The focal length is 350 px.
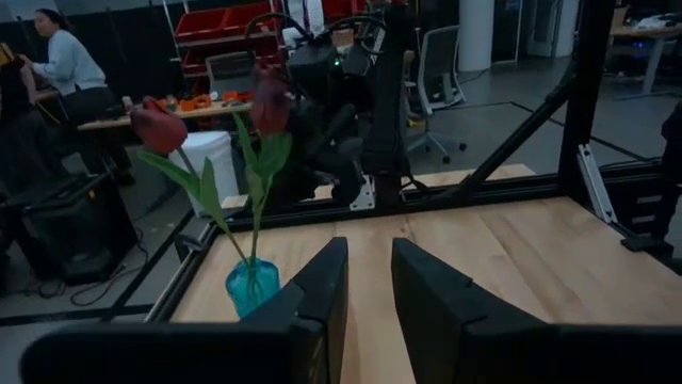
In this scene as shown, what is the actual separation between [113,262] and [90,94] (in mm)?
1486

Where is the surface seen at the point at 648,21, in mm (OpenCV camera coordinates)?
(3451, -1958, 3870)

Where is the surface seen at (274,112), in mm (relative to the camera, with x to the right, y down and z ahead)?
(-64, -77, 320)

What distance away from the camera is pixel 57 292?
1956 millimetres

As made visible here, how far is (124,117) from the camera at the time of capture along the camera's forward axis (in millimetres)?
2627

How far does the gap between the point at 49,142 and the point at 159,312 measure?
2.73 m

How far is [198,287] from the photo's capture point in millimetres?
567

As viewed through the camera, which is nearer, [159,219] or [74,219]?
[74,219]

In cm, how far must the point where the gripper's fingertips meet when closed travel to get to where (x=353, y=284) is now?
43.7

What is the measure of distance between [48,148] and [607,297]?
10.479ft

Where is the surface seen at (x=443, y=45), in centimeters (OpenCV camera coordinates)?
(85.0, -126.5, 290.0)

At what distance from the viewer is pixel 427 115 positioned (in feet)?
9.83

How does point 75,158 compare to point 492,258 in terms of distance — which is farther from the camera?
point 75,158

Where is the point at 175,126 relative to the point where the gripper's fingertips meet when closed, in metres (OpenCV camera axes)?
(-0.149, -0.076, 0.174)

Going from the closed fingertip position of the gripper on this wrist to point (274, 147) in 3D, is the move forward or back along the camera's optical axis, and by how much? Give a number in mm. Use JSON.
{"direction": "forward", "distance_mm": 233}

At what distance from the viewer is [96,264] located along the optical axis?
202.3 cm

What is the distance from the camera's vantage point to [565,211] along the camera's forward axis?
0.64 m

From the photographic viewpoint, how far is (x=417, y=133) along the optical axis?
3.42 metres

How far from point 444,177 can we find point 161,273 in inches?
73.24

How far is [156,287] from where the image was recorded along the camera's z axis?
75.86 inches

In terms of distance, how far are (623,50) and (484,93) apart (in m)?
1.63

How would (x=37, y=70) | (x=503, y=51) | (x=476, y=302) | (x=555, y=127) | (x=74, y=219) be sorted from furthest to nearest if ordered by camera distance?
(x=503, y=51), (x=555, y=127), (x=37, y=70), (x=74, y=219), (x=476, y=302)

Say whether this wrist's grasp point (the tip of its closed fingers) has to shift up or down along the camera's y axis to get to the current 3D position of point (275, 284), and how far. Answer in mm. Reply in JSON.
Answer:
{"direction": "down", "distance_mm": 97}

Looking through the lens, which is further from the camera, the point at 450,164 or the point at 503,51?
the point at 503,51

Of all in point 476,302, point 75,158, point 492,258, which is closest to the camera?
point 476,302

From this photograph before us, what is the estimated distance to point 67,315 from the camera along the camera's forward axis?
70.00 inches

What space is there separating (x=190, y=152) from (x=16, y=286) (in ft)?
4.21
